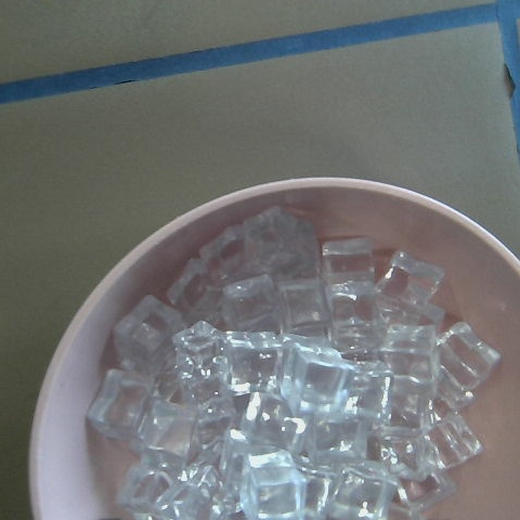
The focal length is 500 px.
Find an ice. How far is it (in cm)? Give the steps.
Position in the image: (116, 411)
Opposite edges: (108, 436), (129, 373)
Size in pixels = √((129 - 108)² + (436 - 373)²) = 66 px
Real size ≈ 2.9 cm
Distance from the camera = focal length × real size / size in pixels = 500 × 2.9 / 66 = 22.0 cm
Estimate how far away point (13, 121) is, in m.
0.256
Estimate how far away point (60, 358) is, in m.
0.167
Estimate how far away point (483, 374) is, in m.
0.221
